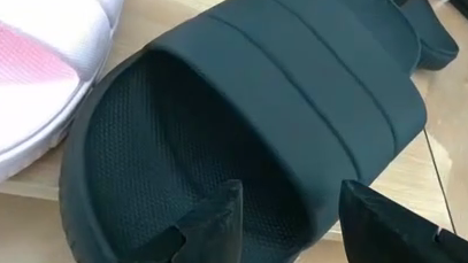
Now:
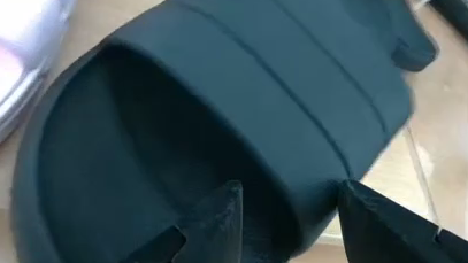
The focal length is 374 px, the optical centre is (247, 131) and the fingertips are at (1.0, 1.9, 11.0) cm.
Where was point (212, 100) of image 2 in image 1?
[238, 102]
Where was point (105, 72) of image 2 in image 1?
[146, 74]
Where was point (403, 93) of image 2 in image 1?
[416, 101]
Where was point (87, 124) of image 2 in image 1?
[131, 126]
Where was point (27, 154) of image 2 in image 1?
[73, 151]
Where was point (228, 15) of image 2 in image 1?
[260, 29]
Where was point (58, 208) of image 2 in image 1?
[102, 201]
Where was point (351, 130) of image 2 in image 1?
[362, 135]
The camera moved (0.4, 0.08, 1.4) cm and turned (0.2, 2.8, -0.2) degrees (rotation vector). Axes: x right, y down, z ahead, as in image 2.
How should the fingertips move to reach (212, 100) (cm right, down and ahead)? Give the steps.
Match in image 1: (238, 102)
Lens distortion: small
Without the rotation = (238, 102) rotated by (-0.2, -2.8, 0.2) degrees = (220, 103)
Parallax in x = 220 - 212 = 8 px, too small to triangulate
Depth ≈ 10.9 cm
Right of the camera = (x - centre x) * depth / focal length = (212 - 247) * 10.9 / 374 = -1.0 cm
Down from the camera = (y - centre y) * depth / focal length = (100 - 131) * 10.9 / 374 = -0.9 cm
From the fingertips = (right, down, depth) - fingertips = (-1.0, -0.9, 10.9) - (1.0, 1.9, 11.0) = (-2.0, -2.8, -0.1) cm
If I closed now, would that point be between the fingertips? no
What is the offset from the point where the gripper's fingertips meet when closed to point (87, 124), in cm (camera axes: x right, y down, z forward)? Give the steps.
Match in image 1: (131, 126)
Lens distortion: small
Without the rotation = (131, 126) rotated by (-0.2, -2.8, 0.2) degrees = (111, 127)
Parallax in x = 111 - 87 = 24 px
Pixels from centre = 111 - 247 = -136 px
Depth = (focal length * move right - pixels from centre * move ahead) / parallax = (374 * 0.4 - (-136) * 1.4) / 24 = (149.6 - (-190.4)) / 24 = 340 / 24 = 14.2 cm
Right of the camera = (x - centre x) * depth / focal length = (87 - 247) * 14.2 / 374 = -6.1 cm
Down from the camera = (y - centre y) * depth / focal length = (124 - 131) * 14.2 / 374 = -0.3 cm
From the fingertips = (right, down, depth) - fingertips = (-6.1, -0.3, 14.2) - (1.0, 1.9, 11.0) = (-7.1, -2.2, 3.2) cm
If I closed now, would that point be between the fingertips? no
